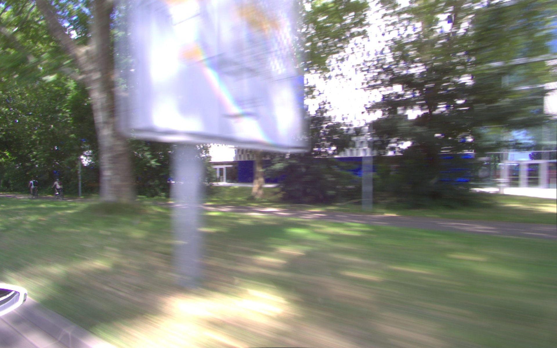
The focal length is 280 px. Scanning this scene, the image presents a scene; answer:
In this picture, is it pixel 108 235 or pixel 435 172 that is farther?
pixel 435 172

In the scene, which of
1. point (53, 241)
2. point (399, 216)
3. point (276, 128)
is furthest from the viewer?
point (399, 216)

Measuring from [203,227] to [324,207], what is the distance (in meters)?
9.86

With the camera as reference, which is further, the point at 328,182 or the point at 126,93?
the point at 328,182

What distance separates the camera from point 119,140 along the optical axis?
9112mm

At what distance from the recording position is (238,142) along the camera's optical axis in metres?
4.15

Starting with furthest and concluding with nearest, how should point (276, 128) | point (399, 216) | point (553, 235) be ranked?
point (399, 216), point (553, 235), point (276, 128)

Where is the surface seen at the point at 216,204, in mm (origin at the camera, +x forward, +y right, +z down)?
(17020, -3718, 1443)

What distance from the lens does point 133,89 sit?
295cm

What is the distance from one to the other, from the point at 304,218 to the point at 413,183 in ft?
27.0

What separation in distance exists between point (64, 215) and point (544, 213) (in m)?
17.8

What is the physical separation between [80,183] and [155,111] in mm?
30650

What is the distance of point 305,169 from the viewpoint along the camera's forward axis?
56.6 feet

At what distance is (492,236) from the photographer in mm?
6832

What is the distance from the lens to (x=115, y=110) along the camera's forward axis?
353 inches

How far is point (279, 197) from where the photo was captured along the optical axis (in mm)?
25943

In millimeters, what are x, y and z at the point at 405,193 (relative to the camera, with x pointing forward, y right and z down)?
(13685, 6074, 670)

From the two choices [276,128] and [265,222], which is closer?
[276,128]

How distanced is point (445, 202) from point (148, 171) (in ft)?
81.4

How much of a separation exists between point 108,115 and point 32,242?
4.57 meters

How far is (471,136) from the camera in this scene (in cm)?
1460

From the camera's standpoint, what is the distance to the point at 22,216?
857 cm

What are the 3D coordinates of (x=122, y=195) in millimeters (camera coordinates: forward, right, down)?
(9091, -5001, 495)
